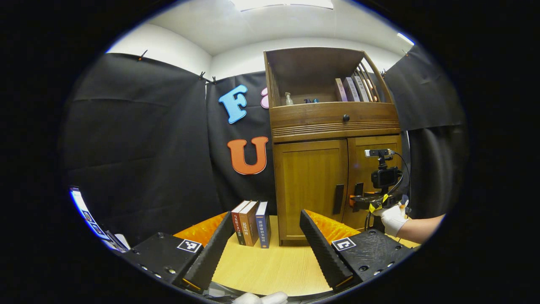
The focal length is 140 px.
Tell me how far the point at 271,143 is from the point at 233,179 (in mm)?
444

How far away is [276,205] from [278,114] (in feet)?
2.68

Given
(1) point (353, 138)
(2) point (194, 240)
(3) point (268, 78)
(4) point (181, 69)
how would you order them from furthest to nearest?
(4) point (181, 69)
(3) point (268, 78)
(1) point (353, 138)
(2) point (194, 240)

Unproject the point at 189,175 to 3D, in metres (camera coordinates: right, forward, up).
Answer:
(-0.535, 0.807, -0.163)

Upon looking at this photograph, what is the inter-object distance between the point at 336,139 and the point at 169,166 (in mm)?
905

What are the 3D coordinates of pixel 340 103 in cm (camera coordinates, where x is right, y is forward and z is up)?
(27.6, 42.4, 21.8)

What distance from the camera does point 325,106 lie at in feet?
1.45

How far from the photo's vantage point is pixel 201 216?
32.05 inches

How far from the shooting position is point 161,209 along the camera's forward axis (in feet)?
1.84

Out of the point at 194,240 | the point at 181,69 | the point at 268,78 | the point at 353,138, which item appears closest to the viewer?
the point at 194,240

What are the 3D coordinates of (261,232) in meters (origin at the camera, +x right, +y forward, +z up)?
(-0.027, 0.530, -0.410)

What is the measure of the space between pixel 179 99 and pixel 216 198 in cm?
90.2

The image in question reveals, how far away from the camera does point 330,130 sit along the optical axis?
441mm

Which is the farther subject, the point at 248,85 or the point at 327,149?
the point at 248,85

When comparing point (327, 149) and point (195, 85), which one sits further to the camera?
point (195, 85)

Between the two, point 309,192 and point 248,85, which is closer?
point 309,192

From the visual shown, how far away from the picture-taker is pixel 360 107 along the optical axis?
40.2 cm

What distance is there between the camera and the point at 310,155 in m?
0.47

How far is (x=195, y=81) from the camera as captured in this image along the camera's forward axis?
85.1 centimetres

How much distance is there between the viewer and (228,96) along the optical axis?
100.3 centimetres

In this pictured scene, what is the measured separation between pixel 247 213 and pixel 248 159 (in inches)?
21.21

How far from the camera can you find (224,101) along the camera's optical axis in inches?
39.80

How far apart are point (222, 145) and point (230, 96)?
0.47 metres
